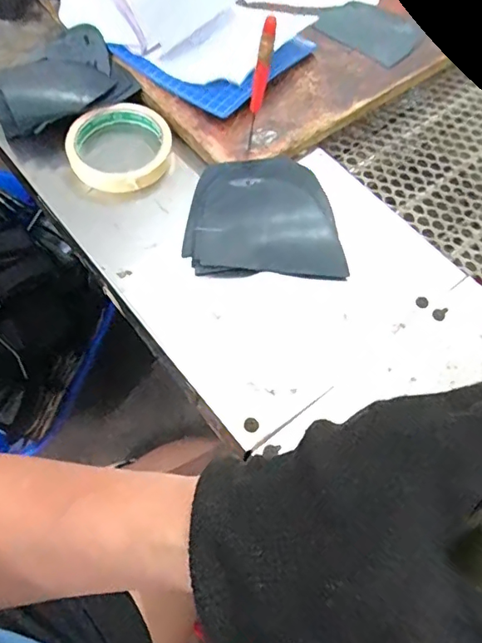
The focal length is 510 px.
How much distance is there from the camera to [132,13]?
47.0 centimetres

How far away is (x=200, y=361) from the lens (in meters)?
0.416

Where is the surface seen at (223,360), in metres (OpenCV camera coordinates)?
(-0.015, 0.032, 0.418)

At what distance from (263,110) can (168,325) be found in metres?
0.220

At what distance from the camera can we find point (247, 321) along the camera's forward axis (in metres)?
0.420

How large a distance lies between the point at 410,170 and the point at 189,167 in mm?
220

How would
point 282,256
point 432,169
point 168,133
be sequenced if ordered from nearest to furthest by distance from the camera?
point 282,256 < point 168,133 < point 432,169

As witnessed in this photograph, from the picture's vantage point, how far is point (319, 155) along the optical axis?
0.488 metres

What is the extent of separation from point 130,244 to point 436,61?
372 millimetres

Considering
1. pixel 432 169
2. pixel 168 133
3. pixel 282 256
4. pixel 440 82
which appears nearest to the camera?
pixel 282 256

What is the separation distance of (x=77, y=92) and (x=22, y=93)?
50mm

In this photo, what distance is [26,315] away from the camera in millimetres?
883

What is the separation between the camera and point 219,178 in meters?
0.430

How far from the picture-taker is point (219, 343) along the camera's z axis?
16.51 inches

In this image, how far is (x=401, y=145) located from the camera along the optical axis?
0.525 meters

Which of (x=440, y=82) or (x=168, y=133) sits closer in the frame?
(x=168, y=133)

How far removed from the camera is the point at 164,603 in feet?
1.374

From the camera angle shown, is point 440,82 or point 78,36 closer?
point 78,36

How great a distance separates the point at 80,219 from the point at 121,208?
37 mm

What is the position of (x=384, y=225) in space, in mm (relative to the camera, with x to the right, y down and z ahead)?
(127, -85, 453)

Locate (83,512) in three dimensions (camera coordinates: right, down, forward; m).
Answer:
(-0.060, 0.072, 0.193)

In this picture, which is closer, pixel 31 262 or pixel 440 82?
pixel 440 82

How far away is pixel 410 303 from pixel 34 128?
0.366 meters
